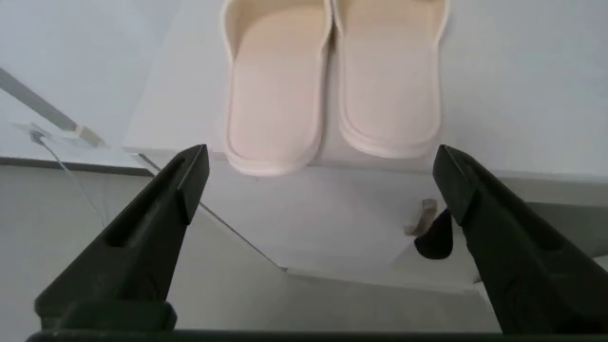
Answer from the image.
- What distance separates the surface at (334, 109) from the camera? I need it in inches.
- 10.6 inches
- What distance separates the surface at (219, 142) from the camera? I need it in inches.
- 10.4 inches
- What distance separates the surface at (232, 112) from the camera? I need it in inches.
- 10.9 inches
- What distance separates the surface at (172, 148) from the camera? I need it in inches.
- 10.7 inches
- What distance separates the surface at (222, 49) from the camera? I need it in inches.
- 12.6 inches
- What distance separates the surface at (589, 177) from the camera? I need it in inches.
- 8.1 inches
